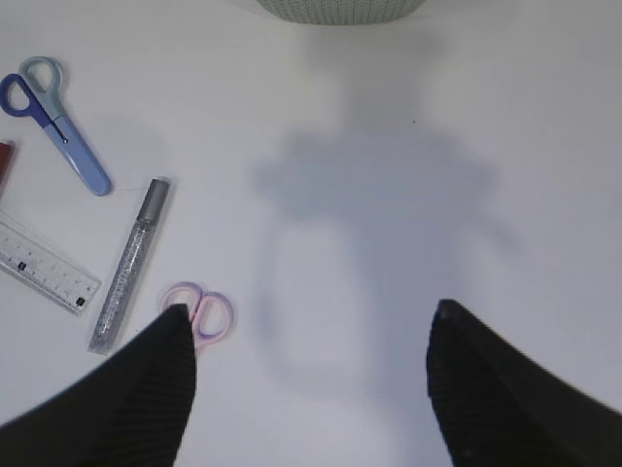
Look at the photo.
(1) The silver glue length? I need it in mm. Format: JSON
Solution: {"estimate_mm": 132}
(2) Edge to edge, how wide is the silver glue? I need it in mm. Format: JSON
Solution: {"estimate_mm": 17}
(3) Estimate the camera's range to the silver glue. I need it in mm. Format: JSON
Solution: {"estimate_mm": 344}
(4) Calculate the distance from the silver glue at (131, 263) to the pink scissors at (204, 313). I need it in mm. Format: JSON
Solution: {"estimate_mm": 63}
